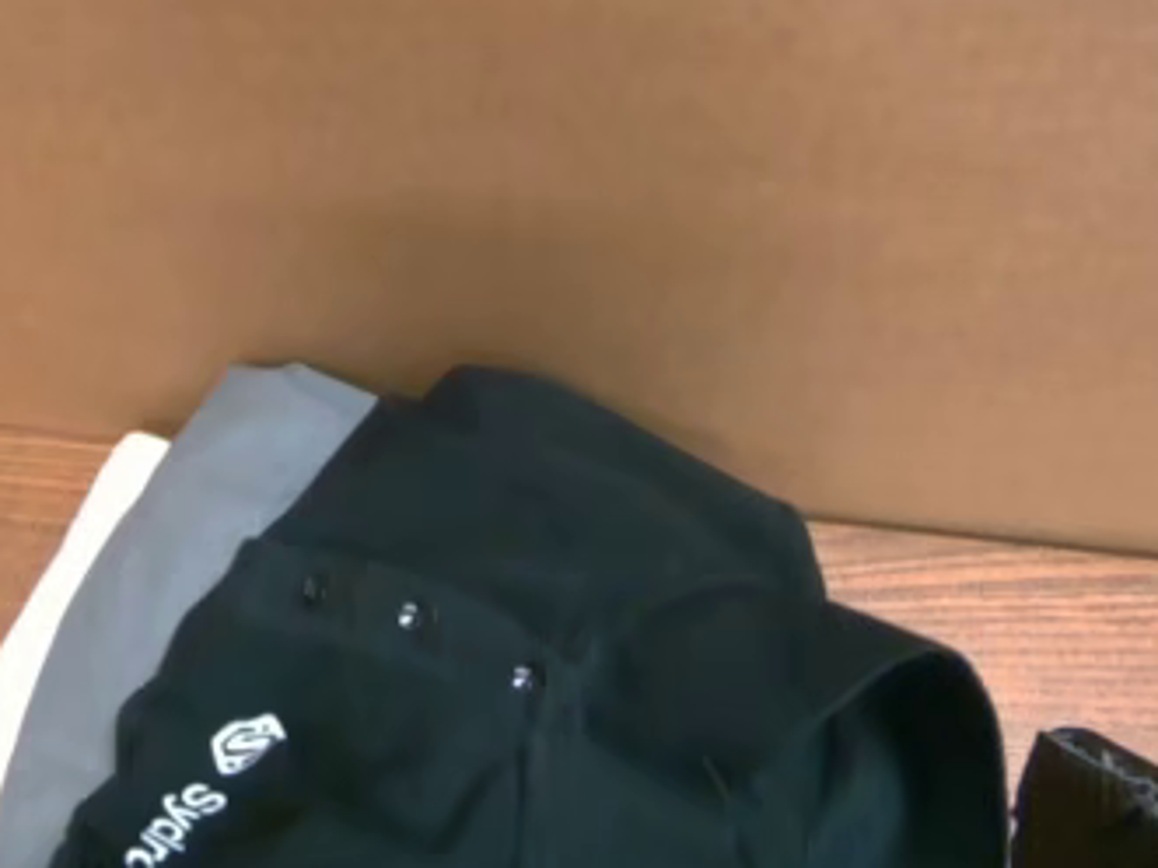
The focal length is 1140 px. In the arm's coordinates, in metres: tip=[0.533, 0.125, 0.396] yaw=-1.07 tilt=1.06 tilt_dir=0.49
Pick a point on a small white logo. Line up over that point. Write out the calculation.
Small white logo: pixel (243, 743)
Where the gripper would land: below the picture
Offset right in the picture ≈ -0.063 m
Offset up in the picture ≈ 0.071 m
Picture right, in the arm's axes = (cos(yaw), sin(yaw)) = (cos(-1.07), sin(-1.07)) = (0.480, -0.877)
Picture up, in the arm's axes = (-sin(yaw), cos(yaw)) = (0.877, 0.480)
Move = offset right × picture right + offset up × picture up = -0.063 × (0.480, -0.877) + 0.071 × (0.877, 0.480) = (0.032, 0.089) m
Goal = tip + move = (0.533, 0.125) + (0.032, 0.089) = (0.565, 0.214) m
Distance to move = √(0.032² + 0.089²) = 0.095 m
Lined up before the move (within 0.02 m)? 0.095 ≥ 0.02, so no
